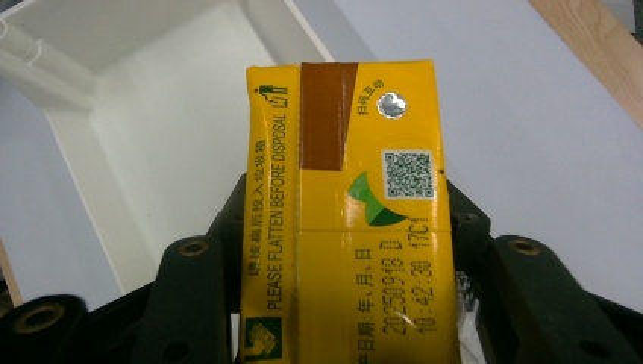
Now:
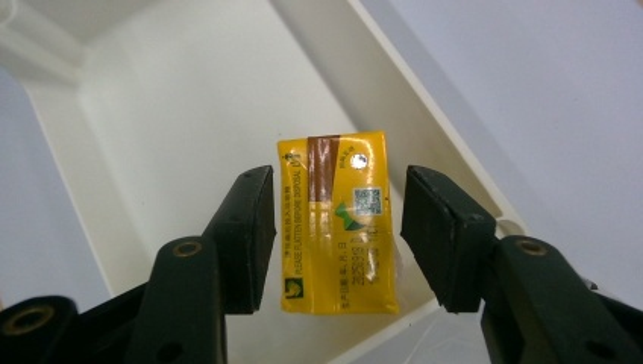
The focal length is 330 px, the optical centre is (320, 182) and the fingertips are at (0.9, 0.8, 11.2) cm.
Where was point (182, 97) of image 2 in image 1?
[183, 119]
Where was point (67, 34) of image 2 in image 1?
[82, 66]
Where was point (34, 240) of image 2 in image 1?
[52, 248]
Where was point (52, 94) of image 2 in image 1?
[68, 119]
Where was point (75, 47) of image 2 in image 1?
[88, 78]
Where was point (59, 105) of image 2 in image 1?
[75, 128]
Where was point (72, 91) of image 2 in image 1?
[85, 116]
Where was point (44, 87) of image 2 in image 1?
[62, 113]
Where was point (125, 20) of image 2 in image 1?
[132, 53]
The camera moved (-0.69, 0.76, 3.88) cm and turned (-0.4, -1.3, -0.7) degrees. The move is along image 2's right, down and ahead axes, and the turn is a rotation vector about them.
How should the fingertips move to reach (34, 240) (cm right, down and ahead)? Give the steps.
Same point in image 1: (52, 248)
Lens distortion: small
With the camera's turn undone = (52, 248) rotated by (0.4, 1.3, 0.7) degrees = (64, 241)
Parallax in x = 64 - 34 = 30 px
Pixels from centre = 64 - 320 = -256 px
Depth = (focal length · move right - pixels from centre · move ahead) / parallax = (330 · (-0.69) - (-256) · 3.88) / 30 = (-227.7 - (-993.28)) / 30 = 765.58 / 30 = 25.5 cm
Right of the camera ≈ -22.3 cm
Down from the camera ≈ 4.5 cm
Offset = (right, down, depth) - fingertips = (-22.3, 4.5, 25.5) - (0.9, 0.8, 11.2) = (-23.2, 3.7, 14.3) cm
Would the fingertips close on that exact spot? no
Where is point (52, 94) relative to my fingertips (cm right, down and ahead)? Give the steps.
Same point in image 1: (68, 119)
Lens distortion: small
With the camera's turn undone = (68, 119) rotated by (0.4, 1.3, 0.7) degrees = (80, 115)
Parallax in x = 80 - 52 = 28 px
Pixels from centre = 80 - 320 = -240 px
Depth = (focal length · move right - pixels from centre · move ahead) / parallax = (330 · (-0.69) - (-240) · 3.88) / 28 = (-227.7 - (-931.2)) / 28 = 703.5 / 28 = 25.1 cm
Right of the camera ≈ -20.6 cm
Down from the camera ≈ -6.8 cm
Offset = (right, down, depth) - fingertips = (-20.6, -6.8, 25.1) - (0.9, 0.8, 11.2) = (-21.5, -7.6, 13.9) cm
Would the fingertips close on that exact spot? no
